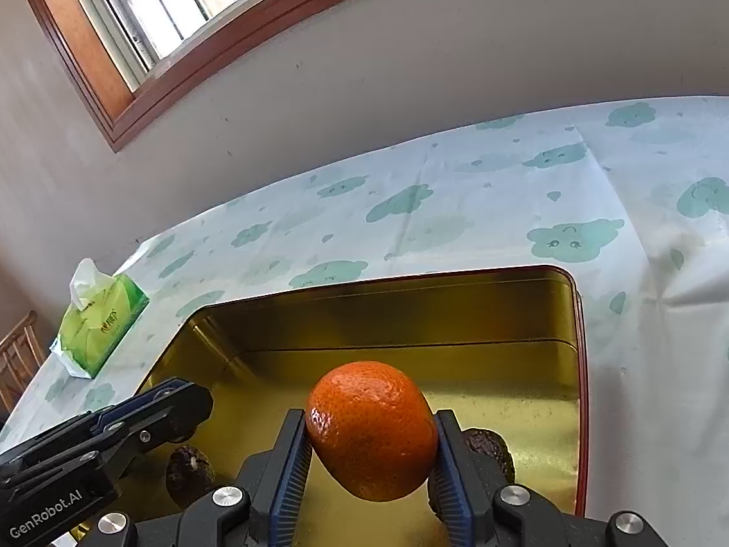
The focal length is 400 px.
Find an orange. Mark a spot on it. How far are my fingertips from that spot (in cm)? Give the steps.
Where the fingertips would meet: at (373, 429), depth ≈ 12.9 cm
Orange: at (370, 418), depth ≈ 9.8 cm
Forward = object depth - fingertip depth = 9.8 - 12.9 = -3.1 cm
Right of the fingertips ≈ -0.1 cm
Down from the fingertips ≈ -1.2 cm
Distance = √(forward² + right² + down²) = √((-3.1)² + (-0.1)² + (-1.2)²) = 3.3 cm
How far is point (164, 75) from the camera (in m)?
0.584
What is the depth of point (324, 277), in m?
0.314
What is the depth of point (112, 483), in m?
0.110
